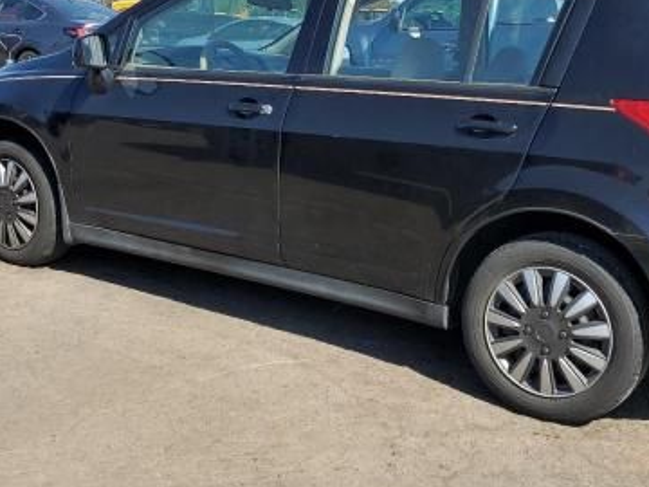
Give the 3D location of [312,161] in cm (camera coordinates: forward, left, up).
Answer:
(383, 5, 34)

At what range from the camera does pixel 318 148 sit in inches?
150

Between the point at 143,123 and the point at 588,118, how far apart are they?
6.94 feet

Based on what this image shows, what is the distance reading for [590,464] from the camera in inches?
124

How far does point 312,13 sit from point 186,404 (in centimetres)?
171

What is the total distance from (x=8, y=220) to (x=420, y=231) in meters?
2.52

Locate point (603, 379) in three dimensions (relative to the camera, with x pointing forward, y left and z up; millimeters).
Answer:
(3311, -985, -480)

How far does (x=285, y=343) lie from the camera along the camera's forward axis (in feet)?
13.6

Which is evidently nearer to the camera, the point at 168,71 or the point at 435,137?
the point at 435,137

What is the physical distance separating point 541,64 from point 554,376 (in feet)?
3.75

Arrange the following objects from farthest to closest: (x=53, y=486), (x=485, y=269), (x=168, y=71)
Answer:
(x=168, y=71) > (x=485, y=269) > (x=53, y=486)

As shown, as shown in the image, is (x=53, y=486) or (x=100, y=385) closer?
(x=53, y=486)

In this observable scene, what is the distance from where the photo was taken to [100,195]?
466 centimetres

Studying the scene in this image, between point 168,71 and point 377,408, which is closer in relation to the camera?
point 377,408

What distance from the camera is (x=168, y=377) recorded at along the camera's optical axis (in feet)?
12.3

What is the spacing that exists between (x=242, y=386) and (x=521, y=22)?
69.2 inches

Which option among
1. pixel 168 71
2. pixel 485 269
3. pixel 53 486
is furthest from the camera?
pixel 168 71

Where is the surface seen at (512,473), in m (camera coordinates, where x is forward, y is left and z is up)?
(3.08, -0.61, -0.75)

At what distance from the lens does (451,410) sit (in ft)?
11.6

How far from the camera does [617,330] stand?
3256mm

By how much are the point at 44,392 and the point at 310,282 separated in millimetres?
1126

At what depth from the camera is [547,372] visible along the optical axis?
11.2 ft

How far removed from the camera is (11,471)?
3007 mm
